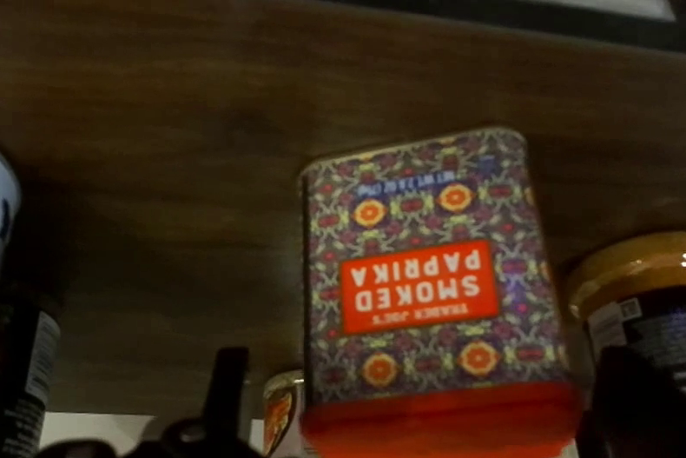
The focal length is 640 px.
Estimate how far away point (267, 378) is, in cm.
33.4
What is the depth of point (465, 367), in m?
0.139
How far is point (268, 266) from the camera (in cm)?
23.2
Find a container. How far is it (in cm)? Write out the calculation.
Position in the image: (440, 389)
Endpoints: (306, 333), (551, 286)
Apparent size = √((551 − 306)² + (333 − 286)²) = 249 px
True size ≈ 5.7 cm
Distance from the camera = focal length × true size / apparent size = 640 × 5.7 / 249 = 14.7 cm
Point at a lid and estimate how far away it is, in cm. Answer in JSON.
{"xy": [664, 259], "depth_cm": 20.8}
